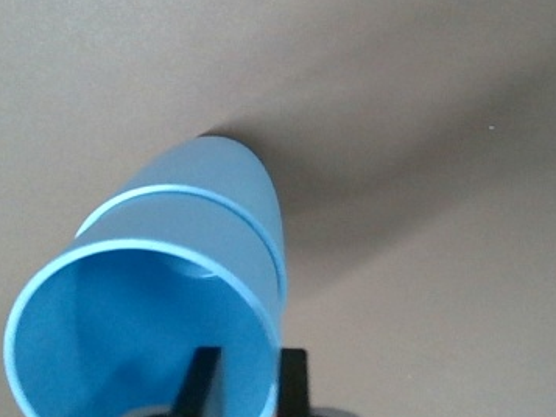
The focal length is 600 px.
**Question:** Distance, pixel column 232, row 347 to pixel column 385, row 24 (mm)? Just the number.
**Answer:** 166

**Question:** Tell which is farther away: pixel column 444, row 61 or pixel column 232, row 347.
**Answer:** pixel column 444, row 61

**Question:** Can you tell how far pixel column 335, row 394 is from the camera (mm)? Just the number.
**Answer:** 366

